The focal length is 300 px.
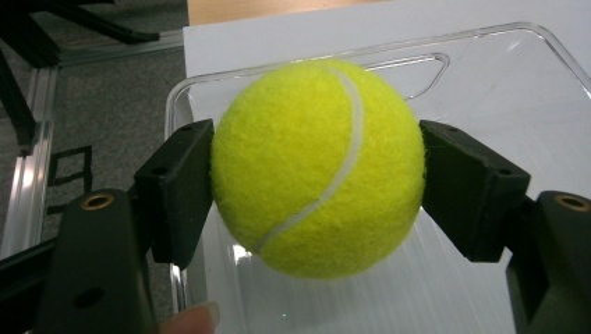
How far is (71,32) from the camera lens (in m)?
1.184

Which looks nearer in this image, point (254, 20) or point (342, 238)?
point (342, 238)

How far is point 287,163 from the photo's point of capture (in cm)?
8.1

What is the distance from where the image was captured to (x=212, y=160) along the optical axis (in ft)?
0.323

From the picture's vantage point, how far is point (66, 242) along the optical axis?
61 millimetres

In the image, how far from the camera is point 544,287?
0.065 m

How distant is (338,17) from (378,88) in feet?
0.581

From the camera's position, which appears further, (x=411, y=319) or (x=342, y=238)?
(x=411, y=319)

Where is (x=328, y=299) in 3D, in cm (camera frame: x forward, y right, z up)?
(15.2, 1.6, -6.7)

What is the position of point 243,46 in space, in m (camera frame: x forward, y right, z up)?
(0.227, -0.039, 0.091)

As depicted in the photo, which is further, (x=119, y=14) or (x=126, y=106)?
(x=119, y=14)

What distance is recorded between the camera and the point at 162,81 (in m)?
1.093

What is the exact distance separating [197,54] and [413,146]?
189mm

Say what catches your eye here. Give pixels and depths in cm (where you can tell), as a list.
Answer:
- clear tray (515, 77)
- tennis ball (318, 167): 8.0 cm

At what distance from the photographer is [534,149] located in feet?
0.613

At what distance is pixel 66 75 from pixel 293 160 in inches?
52.99

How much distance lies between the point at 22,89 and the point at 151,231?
1.331 metres

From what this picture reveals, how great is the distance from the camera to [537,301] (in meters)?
0.066
